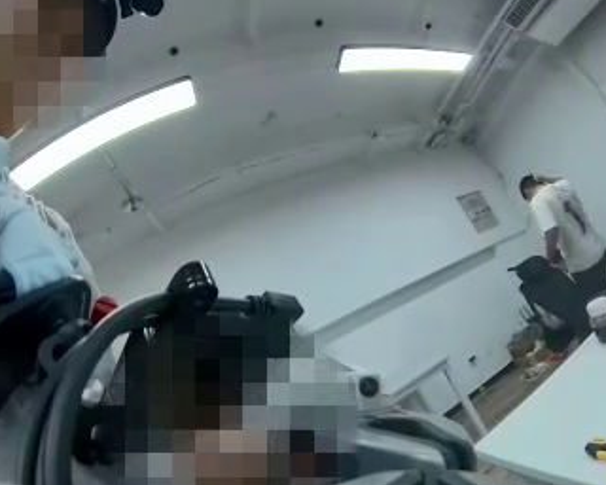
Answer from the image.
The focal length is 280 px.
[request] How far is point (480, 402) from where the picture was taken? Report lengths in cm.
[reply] The depth is 193.7 cm.
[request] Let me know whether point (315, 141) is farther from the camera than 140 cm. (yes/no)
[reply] Yes
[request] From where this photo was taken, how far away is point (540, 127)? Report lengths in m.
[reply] Depth: 2.458 m.
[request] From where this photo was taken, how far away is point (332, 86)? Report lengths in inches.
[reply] About 99.8 in.
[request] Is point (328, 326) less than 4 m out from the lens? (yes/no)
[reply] Yes
